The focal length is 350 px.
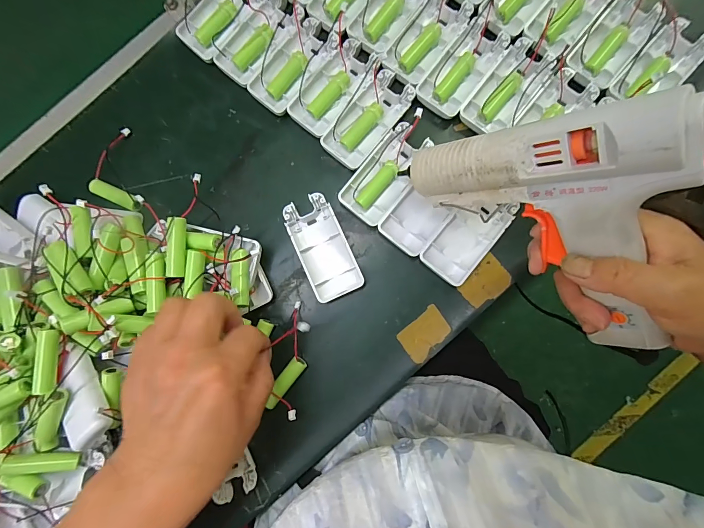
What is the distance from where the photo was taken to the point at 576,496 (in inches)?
7.76

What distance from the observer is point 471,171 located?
0.794 feet

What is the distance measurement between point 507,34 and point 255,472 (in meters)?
0.45

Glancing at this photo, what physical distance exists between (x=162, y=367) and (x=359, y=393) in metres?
0.17

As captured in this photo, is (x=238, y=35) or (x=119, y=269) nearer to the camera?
(x=119, y=269)

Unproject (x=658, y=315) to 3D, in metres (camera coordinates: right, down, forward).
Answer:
(0.180, 0.030, 0.205)

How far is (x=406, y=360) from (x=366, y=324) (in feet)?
0.16

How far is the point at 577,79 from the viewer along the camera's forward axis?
314 mm

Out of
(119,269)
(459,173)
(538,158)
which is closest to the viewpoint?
(538,158)

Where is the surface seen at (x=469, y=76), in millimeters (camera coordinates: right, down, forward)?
(110, -175, 327)

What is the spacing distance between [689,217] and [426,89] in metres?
0.97

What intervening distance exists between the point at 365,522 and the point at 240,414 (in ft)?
0.33

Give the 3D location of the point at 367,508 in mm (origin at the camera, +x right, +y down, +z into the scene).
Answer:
(10, 149, 212)

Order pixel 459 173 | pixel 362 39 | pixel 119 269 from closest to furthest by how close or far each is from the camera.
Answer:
pixel 459 173, pixel 119 269, pixel 362 39

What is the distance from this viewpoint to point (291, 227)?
0.32m

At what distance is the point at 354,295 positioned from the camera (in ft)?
1.07

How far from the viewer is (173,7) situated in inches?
14.08

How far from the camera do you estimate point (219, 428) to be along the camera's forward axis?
217 millimetres

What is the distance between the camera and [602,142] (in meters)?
0.19

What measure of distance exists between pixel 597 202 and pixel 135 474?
0.31 meters

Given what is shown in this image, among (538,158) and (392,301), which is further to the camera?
(392,301)

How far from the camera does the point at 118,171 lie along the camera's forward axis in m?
0.34

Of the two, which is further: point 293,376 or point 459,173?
point 293,376
